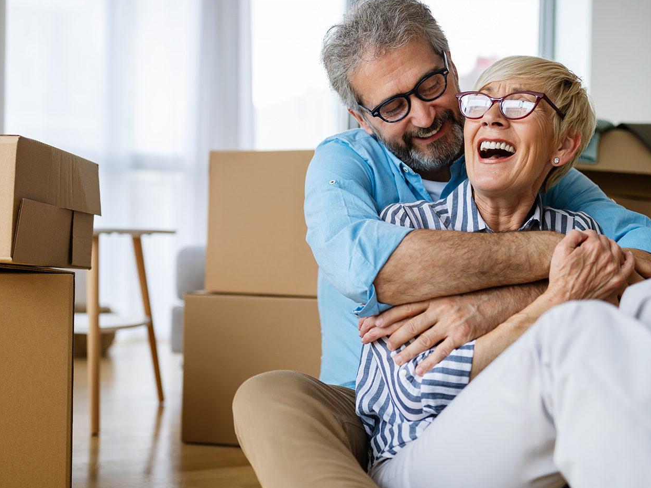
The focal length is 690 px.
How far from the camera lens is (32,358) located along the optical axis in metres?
1.07

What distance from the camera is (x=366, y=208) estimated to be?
104cm

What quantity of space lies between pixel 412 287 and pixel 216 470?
0.85m

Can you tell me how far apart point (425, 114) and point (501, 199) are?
251mm

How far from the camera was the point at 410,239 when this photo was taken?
93cm

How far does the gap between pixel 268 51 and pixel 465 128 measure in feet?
10.7

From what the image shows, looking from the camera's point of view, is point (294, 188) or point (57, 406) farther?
point (294, 188)

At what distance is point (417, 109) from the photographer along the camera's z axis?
121 cm

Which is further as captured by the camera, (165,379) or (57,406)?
(165,379)

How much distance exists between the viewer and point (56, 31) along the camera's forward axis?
11.9 ft

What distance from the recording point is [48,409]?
3.53 ft

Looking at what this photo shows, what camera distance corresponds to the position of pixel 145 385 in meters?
2.56

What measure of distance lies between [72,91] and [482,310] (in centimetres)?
330

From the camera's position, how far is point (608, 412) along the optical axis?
61cm

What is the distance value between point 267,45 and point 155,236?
1319 mm

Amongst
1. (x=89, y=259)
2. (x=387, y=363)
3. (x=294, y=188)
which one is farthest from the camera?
(x=294, y=188)

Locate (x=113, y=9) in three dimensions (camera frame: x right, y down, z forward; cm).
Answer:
(-116, -128, 372)

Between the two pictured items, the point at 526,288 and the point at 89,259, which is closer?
the point at 526,288

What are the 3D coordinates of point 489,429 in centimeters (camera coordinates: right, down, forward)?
(16, 19, 70)

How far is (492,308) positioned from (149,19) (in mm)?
3417

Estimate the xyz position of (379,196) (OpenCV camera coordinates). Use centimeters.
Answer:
(9, -8, 120)

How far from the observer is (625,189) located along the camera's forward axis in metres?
1.96

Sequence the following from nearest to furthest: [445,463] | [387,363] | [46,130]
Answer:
[445,463] → [387,363] → [46,130]
